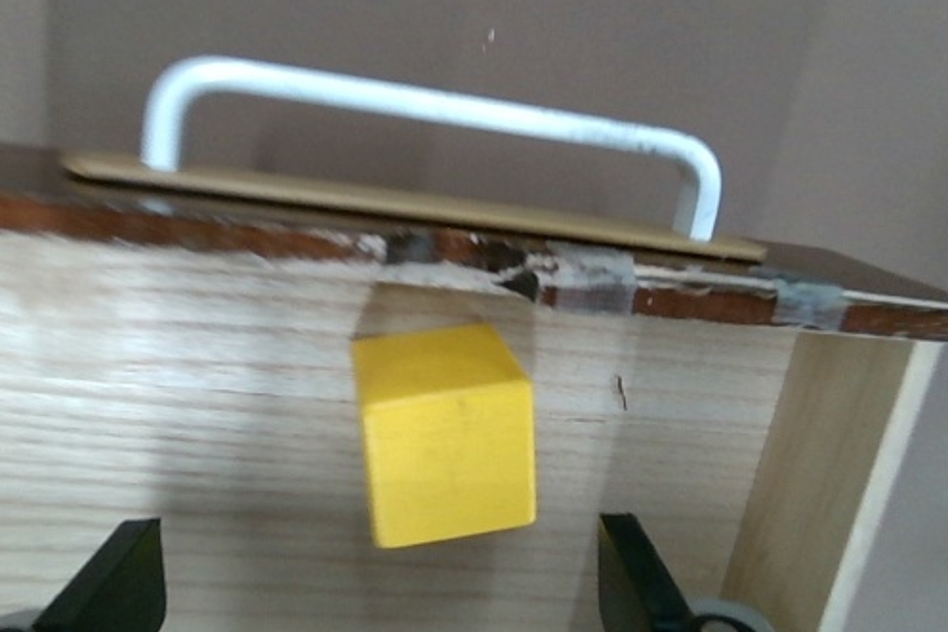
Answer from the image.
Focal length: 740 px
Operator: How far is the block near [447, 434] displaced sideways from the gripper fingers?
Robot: Right by 0.015 m.
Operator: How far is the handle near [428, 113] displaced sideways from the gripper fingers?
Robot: Right by 0.010 m.
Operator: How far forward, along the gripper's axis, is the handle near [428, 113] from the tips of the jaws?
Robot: 0.044 m.
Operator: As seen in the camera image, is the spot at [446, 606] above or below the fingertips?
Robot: Below.
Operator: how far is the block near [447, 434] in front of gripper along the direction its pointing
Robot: 0.036 m.
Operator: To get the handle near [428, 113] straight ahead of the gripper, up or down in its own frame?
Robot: Up.
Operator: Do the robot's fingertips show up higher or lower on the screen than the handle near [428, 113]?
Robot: Lower.
